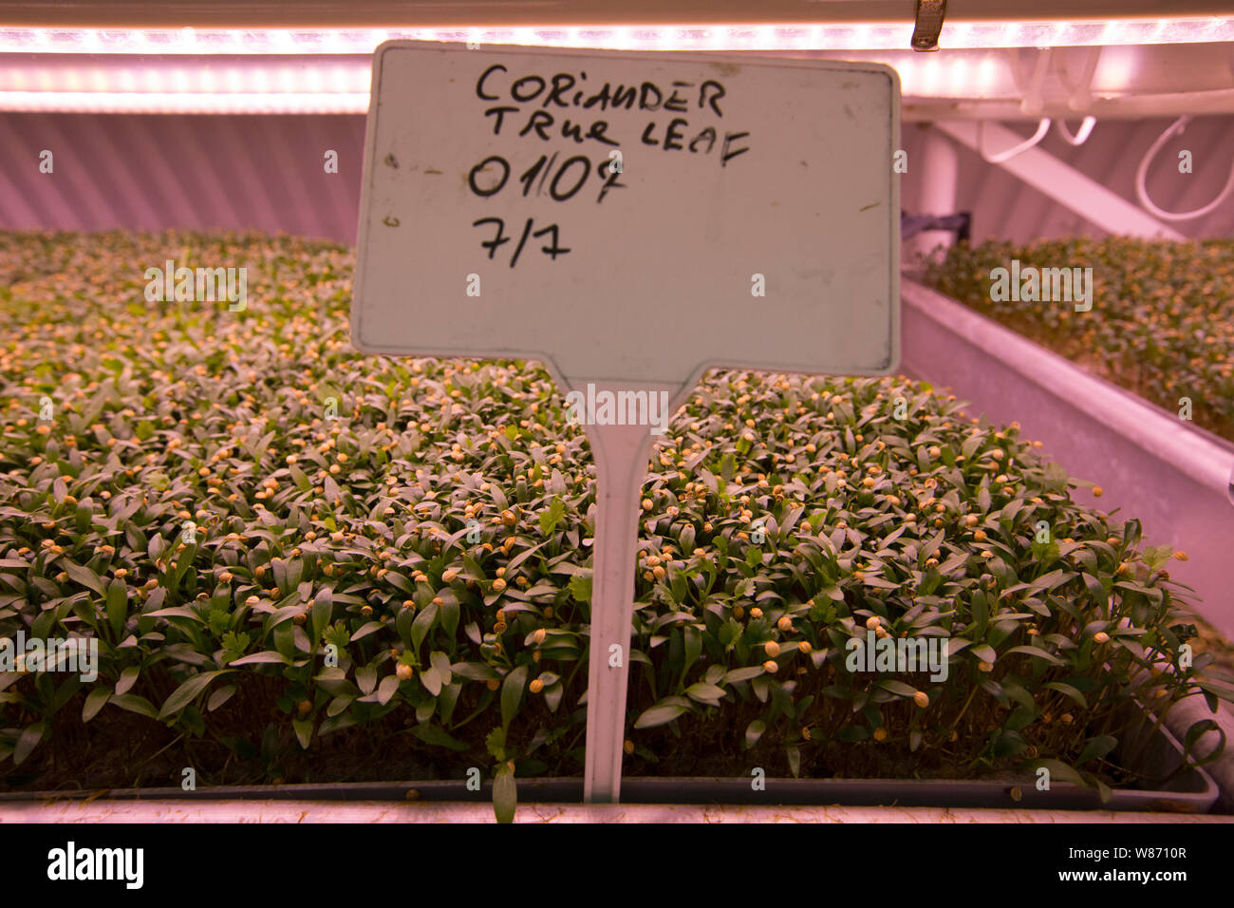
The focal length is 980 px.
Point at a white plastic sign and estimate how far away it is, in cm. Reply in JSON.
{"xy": [629, 246], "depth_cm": 19.1}
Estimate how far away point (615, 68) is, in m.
0.19
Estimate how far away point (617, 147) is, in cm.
19.1
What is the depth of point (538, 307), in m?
0.19
